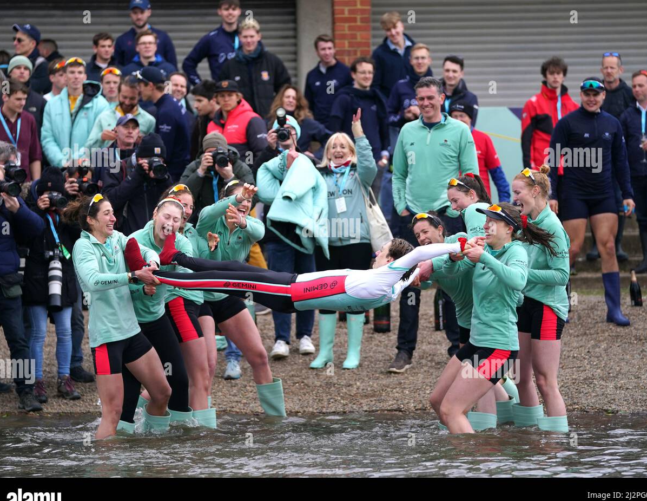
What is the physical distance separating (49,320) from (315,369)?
13.4ft

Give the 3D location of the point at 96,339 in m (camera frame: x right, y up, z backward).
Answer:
(-1.60, -0.63, -13.97)

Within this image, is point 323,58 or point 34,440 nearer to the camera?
point 34,440

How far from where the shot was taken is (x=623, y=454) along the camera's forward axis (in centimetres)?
1343

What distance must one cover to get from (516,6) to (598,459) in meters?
19.7

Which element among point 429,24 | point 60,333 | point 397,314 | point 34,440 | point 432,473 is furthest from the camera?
point 429,24

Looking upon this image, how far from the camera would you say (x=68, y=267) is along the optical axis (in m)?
18.1

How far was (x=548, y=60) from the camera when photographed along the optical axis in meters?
23.1

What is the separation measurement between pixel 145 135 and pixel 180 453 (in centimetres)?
541

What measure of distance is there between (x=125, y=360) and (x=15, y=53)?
16.8 m

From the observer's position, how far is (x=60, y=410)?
17.4 metres

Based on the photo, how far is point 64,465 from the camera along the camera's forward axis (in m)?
13.2

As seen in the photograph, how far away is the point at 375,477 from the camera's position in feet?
37.1

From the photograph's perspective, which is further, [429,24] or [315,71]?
[429,24]

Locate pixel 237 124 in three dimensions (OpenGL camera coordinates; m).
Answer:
(-0.89, 1.30, -20.52)

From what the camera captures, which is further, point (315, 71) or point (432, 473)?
point (315, 71)

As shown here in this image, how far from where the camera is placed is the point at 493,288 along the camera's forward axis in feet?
45.1

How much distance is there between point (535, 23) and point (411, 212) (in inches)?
527

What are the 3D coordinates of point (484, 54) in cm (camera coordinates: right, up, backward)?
(258, 312, -3168)

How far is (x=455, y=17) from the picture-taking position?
104 ft

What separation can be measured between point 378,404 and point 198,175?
2651 millimetres

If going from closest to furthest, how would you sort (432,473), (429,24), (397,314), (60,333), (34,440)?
(432,473)
(34,440)
(60,333)
(397,314)
(429,24)

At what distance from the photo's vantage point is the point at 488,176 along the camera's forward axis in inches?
942
